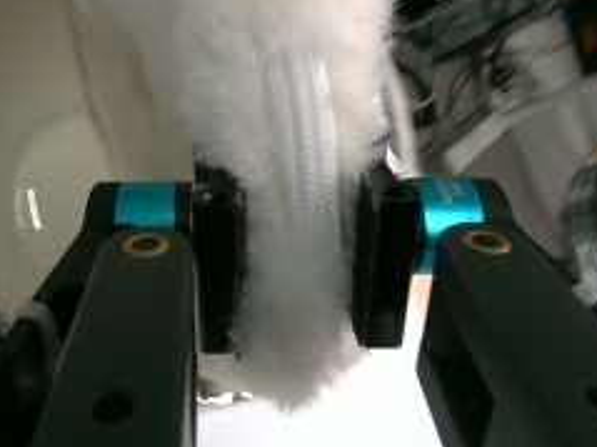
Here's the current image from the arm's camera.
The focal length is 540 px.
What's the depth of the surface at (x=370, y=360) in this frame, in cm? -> About 28.6 cm
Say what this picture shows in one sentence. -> A black gripper with teal bands is holding a fluffy white item between its two jaws.
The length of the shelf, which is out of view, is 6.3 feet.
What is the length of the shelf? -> 6.3 feet
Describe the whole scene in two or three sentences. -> Your two dark jaws, each with a shiny teal band, are closed around a fluffy white item that has a ribbed white strip on it. A smooth cream-coloured surface is on the left. On the right, the background is blurry and cluttered, with dark cables.
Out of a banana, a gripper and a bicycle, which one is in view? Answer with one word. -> Gripper
